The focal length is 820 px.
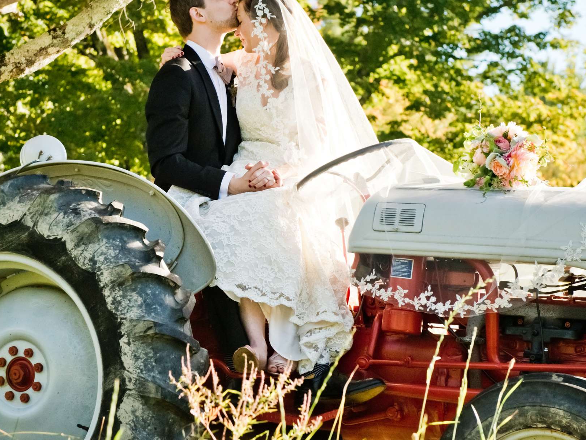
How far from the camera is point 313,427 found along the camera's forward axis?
218 cm

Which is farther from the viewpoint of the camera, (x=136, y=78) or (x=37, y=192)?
(x=136, y=78)

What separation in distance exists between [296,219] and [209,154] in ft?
2.00

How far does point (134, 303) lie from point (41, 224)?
47 centimetres

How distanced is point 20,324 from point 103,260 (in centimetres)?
54

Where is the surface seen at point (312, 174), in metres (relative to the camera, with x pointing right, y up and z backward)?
(0.08, 0.18, -3.26)

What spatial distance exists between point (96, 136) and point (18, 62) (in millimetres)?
5121

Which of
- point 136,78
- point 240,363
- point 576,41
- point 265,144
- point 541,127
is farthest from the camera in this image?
point 576,41

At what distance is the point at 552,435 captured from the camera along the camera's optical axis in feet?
8.28

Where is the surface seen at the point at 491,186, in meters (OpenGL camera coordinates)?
(0.74, 0.13, -3.06)

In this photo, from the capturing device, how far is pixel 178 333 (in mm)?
2633

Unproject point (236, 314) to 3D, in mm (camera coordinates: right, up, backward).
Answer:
(-224, -375, -3232)

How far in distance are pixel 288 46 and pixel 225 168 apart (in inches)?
23.7

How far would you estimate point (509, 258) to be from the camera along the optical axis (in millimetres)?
2834

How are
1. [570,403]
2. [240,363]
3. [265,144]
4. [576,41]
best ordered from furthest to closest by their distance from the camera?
1. [576,41]
2. [265,144]
3. [240,363]
4. [570,403]

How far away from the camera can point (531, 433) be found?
2551mm

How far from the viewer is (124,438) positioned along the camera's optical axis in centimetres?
262

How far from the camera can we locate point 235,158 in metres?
3.64

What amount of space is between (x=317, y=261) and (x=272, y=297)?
26cm

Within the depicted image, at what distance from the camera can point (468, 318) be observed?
119 inches

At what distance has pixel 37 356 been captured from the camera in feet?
9.77

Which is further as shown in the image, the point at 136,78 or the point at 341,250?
the point at 136,78

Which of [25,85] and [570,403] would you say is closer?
[570,403]
